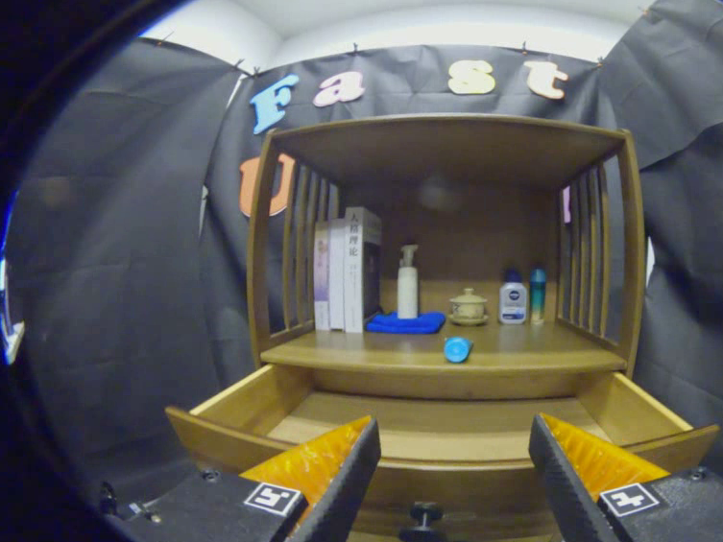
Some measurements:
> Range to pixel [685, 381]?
16.9 inches.
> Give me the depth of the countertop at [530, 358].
14.5 inches.
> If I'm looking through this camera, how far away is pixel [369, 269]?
26.0 inches.
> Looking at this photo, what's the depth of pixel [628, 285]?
11.8 inches.
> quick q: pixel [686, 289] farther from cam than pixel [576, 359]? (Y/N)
Y.
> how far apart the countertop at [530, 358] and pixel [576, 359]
2.7 inches.
